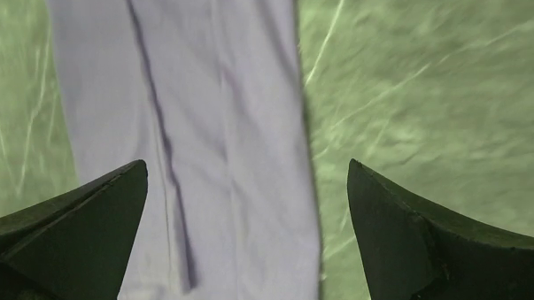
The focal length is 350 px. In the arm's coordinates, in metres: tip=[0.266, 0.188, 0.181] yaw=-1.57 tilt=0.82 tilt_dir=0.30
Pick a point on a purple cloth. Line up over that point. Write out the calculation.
Purple cloth: at (171, 9)
Where the gripper would land: (312, 129)
Gap right in the image ≈ -0.136 m
Gap up in the image ≈ 0.113 m
Image right, in the arm's axes = (cos(yaw), sin(yaw)) = (cos(-1.57), sin(-1.57)) = (0.001, -1.000)
Image up, in the arm's axes = (-sin(yaw), cos(yaw)) = (1.000, 0.001)
Move = gap right × image right + gap up × image up = -0.136 × (0.001, -1.000) + 0.113 × (1.000, 0.001) = (0.113, 0.136) m
Target = tip + move = (0.266, 0.188) + (0.113, 0.136) = (0.379, 0.324) m
Length of the move = √(0.113² + 0.136²) = 0.177 m
Lined up already (within 0.02 m)? 0.177 ≥ 0.02, so no
